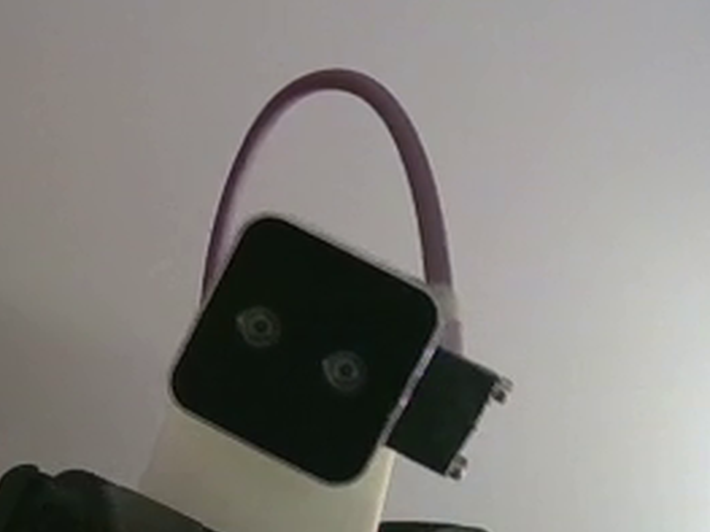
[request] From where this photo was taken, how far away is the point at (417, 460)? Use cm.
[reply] 20.6 cm or so.
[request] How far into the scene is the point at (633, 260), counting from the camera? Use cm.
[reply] Roughly 79.4 cm.
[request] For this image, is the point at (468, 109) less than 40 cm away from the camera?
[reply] No.
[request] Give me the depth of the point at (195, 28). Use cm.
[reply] 78.2 cm.
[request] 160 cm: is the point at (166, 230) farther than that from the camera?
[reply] No.
